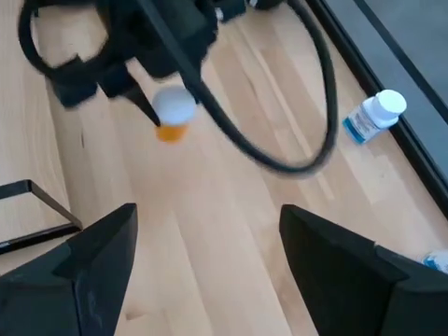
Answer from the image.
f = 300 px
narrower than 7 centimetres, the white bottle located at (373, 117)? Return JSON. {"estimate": true}
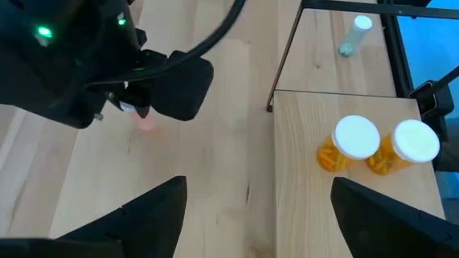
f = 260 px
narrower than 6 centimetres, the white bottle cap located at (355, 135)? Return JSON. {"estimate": true}
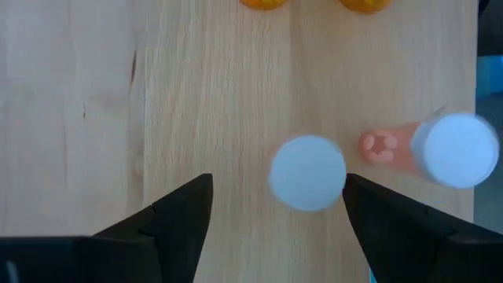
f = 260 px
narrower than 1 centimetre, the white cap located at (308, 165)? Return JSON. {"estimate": false}
